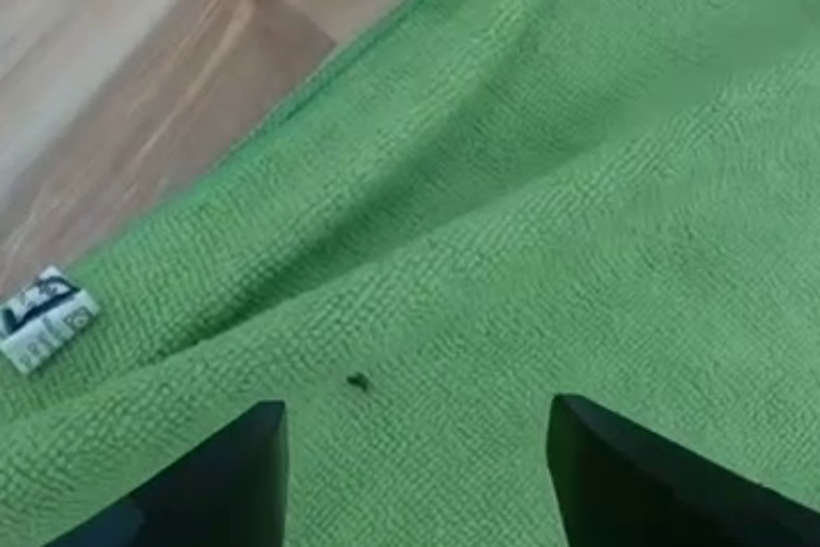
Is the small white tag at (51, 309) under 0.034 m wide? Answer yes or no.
yes
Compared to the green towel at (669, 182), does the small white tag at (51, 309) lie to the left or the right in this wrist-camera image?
left
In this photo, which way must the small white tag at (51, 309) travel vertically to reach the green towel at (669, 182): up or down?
up
